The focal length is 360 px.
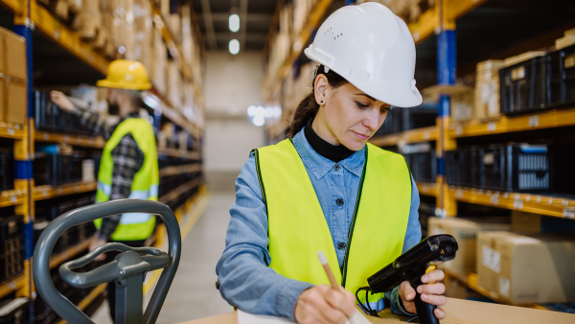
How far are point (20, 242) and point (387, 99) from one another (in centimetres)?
252

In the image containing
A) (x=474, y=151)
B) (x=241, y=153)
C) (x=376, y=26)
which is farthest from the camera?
(x=241, y=153)

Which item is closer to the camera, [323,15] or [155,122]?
[323,15]

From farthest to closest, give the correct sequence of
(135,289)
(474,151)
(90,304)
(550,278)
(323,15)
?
1. (323,15)
2. (90,304)
3. (474,151)
4. (550,278)
5. (135,289)

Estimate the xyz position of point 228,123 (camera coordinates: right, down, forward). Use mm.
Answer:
(-2824, -1860, 17219)

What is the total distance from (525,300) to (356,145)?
1.57m

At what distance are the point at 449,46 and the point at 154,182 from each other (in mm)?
2500

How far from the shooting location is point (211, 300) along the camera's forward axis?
3.81 meters

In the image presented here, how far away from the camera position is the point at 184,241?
6.28 m

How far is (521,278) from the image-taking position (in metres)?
1.99

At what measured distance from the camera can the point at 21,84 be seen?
2.31 meters

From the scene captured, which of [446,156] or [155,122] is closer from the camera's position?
[446,156]

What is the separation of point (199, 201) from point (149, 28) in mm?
7126

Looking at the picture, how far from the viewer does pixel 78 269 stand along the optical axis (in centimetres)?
345

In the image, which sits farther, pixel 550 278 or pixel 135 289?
pixel 550 278

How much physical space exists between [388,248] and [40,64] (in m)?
4.13

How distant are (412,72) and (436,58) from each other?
3305 mm

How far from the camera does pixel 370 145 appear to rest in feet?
4.52

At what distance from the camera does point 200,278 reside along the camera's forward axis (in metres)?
4.46

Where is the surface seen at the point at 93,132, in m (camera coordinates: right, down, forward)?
(-1.95, -0.29, 3.61)

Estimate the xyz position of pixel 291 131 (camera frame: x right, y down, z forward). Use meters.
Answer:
(0.02, -0.13, 1.55)

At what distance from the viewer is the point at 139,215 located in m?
2.56

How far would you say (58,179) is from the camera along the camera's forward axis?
2.90 metres
